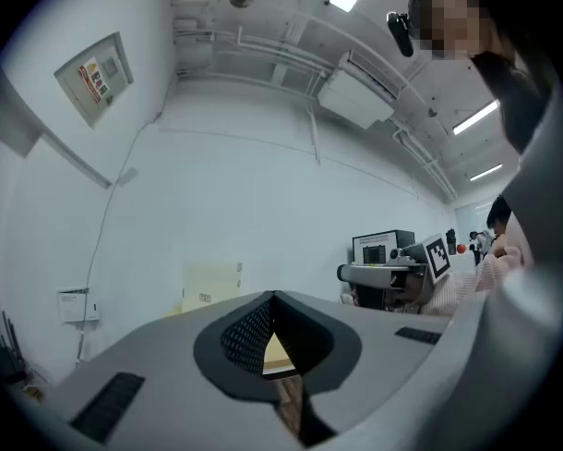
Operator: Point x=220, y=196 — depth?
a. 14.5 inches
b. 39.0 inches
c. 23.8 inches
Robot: b.
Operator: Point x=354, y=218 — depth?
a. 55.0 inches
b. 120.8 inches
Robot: a.
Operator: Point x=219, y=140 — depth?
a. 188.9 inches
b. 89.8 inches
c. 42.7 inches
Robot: c.
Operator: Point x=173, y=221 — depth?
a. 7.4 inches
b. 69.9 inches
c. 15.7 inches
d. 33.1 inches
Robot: d.
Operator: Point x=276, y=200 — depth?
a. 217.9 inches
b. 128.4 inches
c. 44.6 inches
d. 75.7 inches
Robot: c.
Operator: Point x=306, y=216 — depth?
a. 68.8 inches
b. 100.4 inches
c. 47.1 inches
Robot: c.
